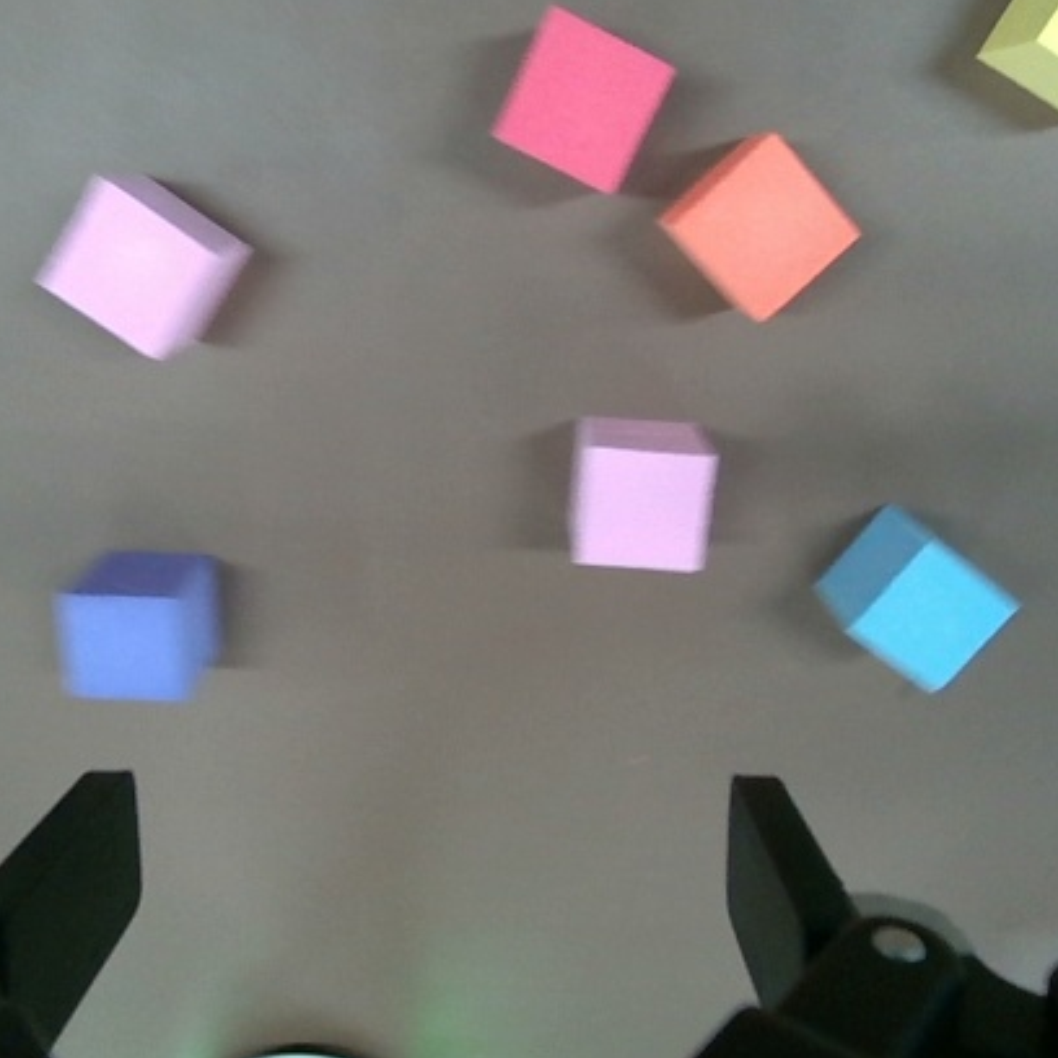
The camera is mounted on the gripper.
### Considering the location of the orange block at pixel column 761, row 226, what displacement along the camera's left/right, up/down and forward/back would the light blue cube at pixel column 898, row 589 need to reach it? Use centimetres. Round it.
8 centimeters left, 17 centimeters up, 4 centimeters back

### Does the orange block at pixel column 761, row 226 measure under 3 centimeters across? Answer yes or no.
no

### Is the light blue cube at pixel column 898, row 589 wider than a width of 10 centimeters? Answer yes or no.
no

